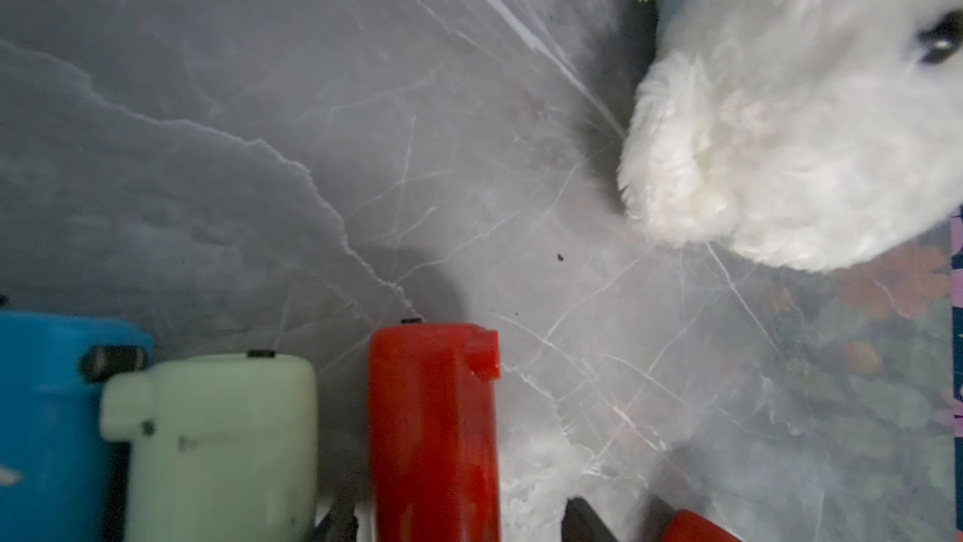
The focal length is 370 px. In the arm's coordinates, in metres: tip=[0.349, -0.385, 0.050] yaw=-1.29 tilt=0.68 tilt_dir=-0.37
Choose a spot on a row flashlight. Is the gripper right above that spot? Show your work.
Row flashlight: pixel (434, 433)
Going straight down, the gripper lands at: (468, 516)
Error right in the image ≈ -0.010 m
Error up in the image ≈ 0.023 m
Image right, in the arm's axes = (cos(yaw), sin(yaw)) = (cos(-1.29), sin(-1.29)) = (0.277, -0.961)
Image up, in the arm's axes = (-sin(yaw), cos(yaw)) = (0.961, 0.277)
Move = error right × image right + error up × image up = -0.010 × (0.277, -0.961) + 0.023 × (0.961, 0.277) = (0.019, 0.016) m
Goal = tip + move = (0.349, -0.385) + (0.019, 0.016) = (0.368, -0.369) m
Distance to move = √(0.019² + 0.016²) = 0.025 m
Lined up (within 0.02 m)? 0.025 ≥ 0.02, so no
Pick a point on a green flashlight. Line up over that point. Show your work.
Green flashlight: pixel (215, 461)
Going straight down, the gripper lands at: (468, 516)
Error right in the image ≈ -0.054 m
Error up in the image ≈ 0.022 m
Image right, in the arm's axes = (cos(yaw), sin(yaw)) = (cos(-1.29), sin(-1.29)) = (0.277, -0.961)
Image up, in the arm's axes = (-sin(yaw), cos(yaw)) = (0.961, 0.277)
Move = error right × image right + error up × image up = -0.054 × (0.277, -0.961) + 0.022 × (0.961, 0.277) = (0.006, 0.058) m
Goal = tip + move = (0.349, -0.385) + (0.006, 0.058) = (0.355, -0.327) m
Distance to move = √(0.006² + 0.058²) = 0.058 m
Lined up before the move (within 0.02 m)? 0.058 ≥ 0.02, so no
